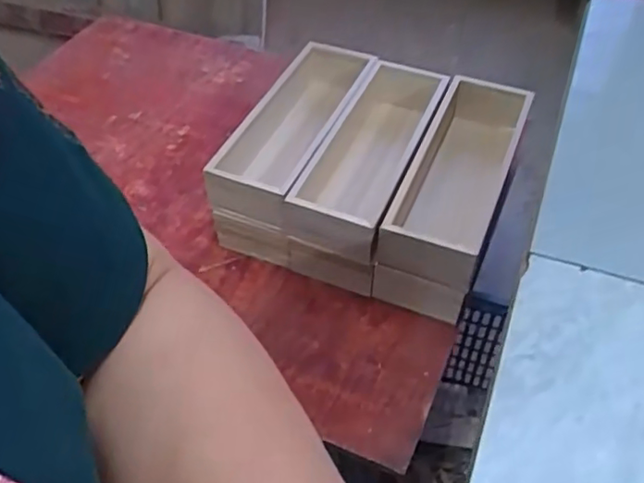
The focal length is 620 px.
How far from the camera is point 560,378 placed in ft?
1.279

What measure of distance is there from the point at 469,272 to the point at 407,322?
0.105 m

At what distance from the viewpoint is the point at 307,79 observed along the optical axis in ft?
2.696

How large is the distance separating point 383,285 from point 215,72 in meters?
0.538

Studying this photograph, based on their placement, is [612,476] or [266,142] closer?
[612,476]

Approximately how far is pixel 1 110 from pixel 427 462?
0.970 metres

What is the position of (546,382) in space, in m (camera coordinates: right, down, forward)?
(0.141, 0.089, 0.388)

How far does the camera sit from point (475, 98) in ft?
2.627

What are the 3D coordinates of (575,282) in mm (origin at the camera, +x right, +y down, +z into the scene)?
(178, 29, 431)

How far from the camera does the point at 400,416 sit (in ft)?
2.039

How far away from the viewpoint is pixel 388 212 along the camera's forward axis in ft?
2.032

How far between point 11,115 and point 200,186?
0.647 m

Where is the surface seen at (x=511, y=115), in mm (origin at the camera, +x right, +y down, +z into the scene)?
(249, -166, 809)

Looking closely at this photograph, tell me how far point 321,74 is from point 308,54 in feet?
0.104

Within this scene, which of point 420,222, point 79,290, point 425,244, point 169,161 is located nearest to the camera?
point 79,290

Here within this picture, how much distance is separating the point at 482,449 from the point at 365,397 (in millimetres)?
290

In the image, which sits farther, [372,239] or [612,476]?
[372,239]

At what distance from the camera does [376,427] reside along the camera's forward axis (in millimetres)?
619

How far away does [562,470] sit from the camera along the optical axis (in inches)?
13.66

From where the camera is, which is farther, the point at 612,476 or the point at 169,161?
the point at 169,161

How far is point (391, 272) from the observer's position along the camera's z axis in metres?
0.673

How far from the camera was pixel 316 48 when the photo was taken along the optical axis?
824mm

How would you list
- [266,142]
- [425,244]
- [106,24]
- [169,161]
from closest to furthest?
[425,244] < [266,142] < [169,161] < [106,24]
